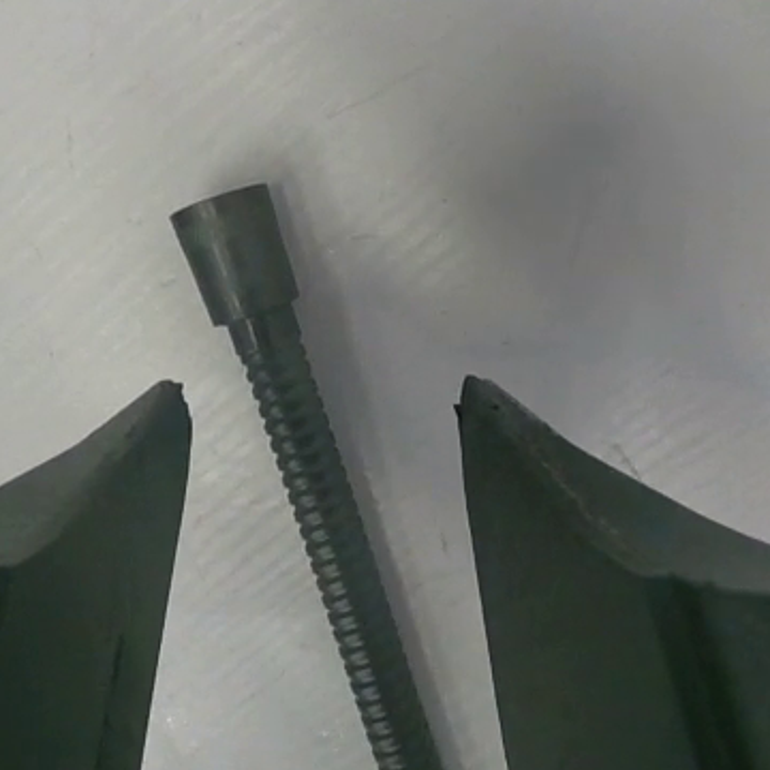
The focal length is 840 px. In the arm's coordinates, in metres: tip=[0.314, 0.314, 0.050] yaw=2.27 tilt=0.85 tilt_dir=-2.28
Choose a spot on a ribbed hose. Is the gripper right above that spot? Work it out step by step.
Ribbed hose: at (270, 345)
Spot straight below the gripper: (357, 373)
Offset right in the picture ≈ -0.016 m
Offset up in the picture ≈ 0.007 m
Picture right, in the arm's axes = (cos(yaw), sin(yaw)) = (cos(2.27), sin(2.27)) = (-0.644, 0.765)
Picture up, in the arm's axes = (-sin(yaw), cos(yaw)) = (-0.765, -0.644)
Move = offset right × picture right + offset up × picture up = -0.016 × (-0.644, 0.765) + 0.007 × (-0.765, -0.644) = (0.005, -0.017) m
New position = tip + move = (0.314, 0.314) + (0.005, -0.017) = (0.319, 0.297) m
Distance to move = √(0.005² + (-0.017)²) = 0.018 m
Lined up (within 0.02 m)? 0.018 < 0.02, so yes
